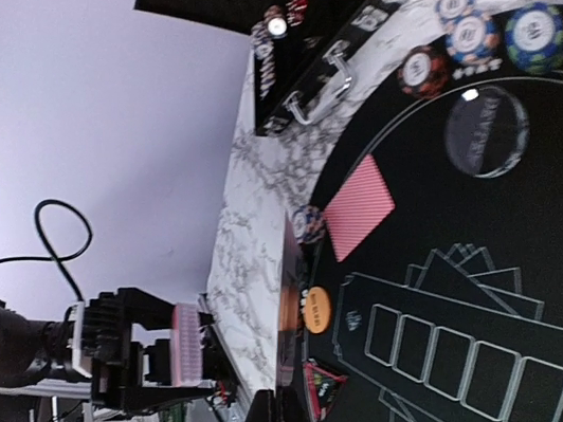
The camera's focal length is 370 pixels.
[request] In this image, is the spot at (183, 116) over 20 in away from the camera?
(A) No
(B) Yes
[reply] B
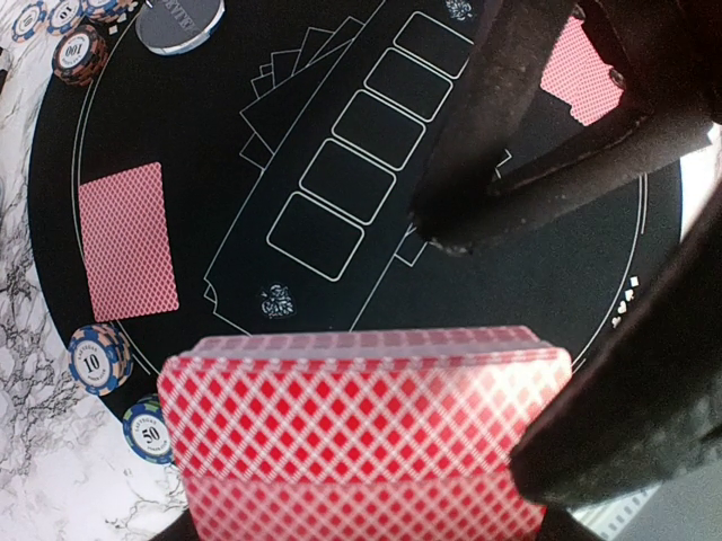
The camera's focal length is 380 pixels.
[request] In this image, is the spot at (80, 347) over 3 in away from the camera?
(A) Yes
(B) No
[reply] A
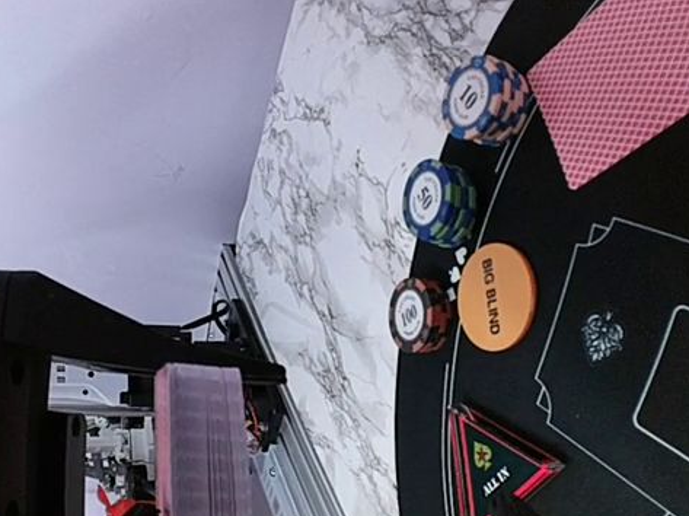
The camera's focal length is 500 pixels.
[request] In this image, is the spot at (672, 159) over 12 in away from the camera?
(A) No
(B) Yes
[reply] A
